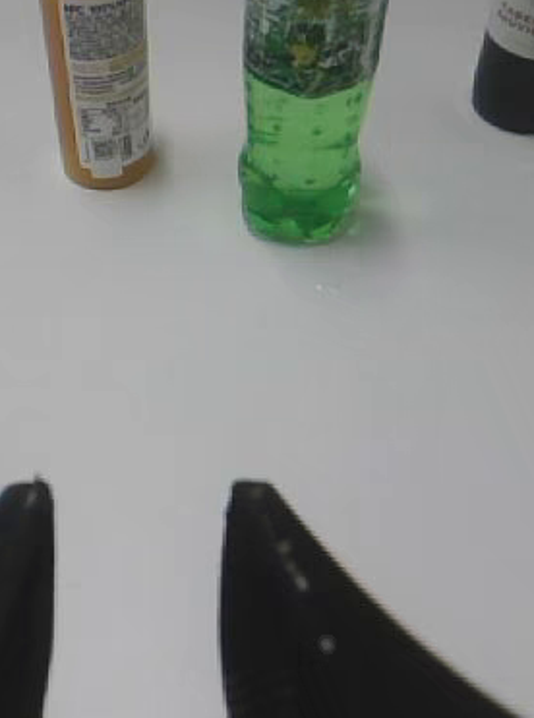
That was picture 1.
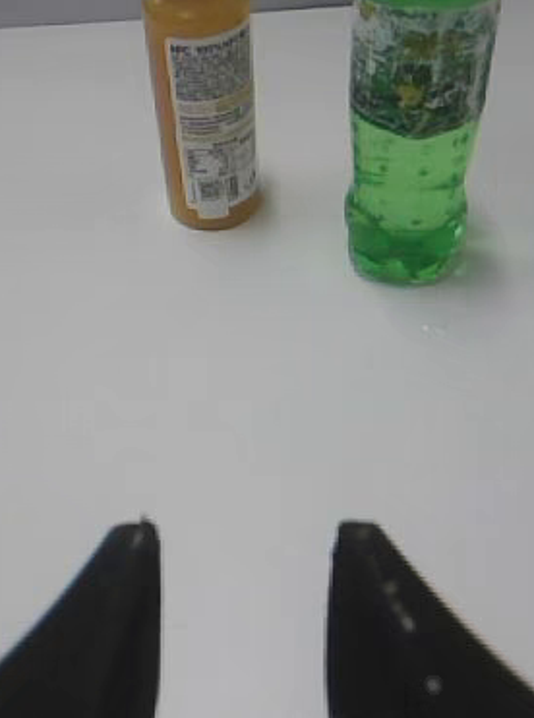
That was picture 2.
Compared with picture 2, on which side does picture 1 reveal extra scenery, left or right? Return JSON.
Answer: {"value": "right"}
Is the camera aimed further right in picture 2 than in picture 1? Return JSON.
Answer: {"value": "no"}
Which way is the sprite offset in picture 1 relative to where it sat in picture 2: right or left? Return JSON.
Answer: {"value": "left"}
